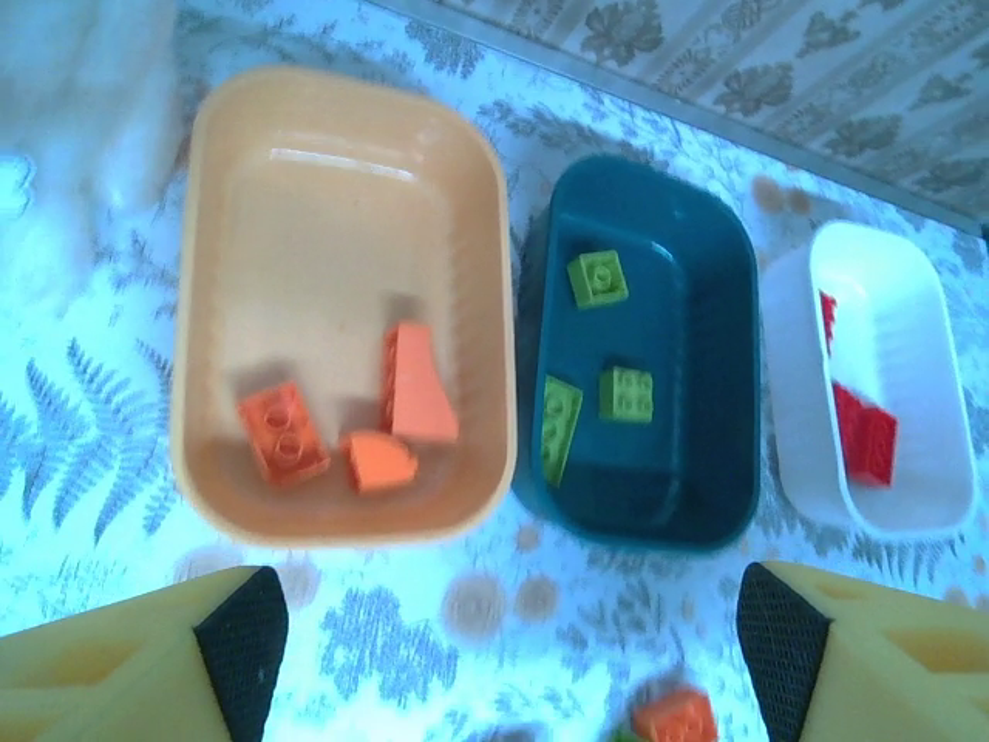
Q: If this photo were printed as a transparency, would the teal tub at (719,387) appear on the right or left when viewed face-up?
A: right
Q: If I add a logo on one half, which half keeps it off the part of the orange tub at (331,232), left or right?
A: right
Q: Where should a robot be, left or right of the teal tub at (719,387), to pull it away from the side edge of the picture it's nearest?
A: left
